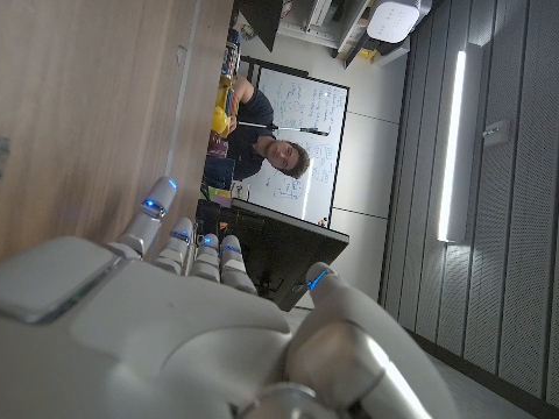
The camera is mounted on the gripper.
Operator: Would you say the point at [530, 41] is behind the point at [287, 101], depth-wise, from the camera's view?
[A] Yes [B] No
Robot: B
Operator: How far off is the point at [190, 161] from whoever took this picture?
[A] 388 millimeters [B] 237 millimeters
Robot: A
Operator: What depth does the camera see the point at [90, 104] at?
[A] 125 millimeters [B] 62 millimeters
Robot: A
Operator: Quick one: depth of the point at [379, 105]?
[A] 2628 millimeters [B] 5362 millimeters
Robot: A
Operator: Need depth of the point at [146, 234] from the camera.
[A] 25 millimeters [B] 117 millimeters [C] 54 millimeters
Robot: B
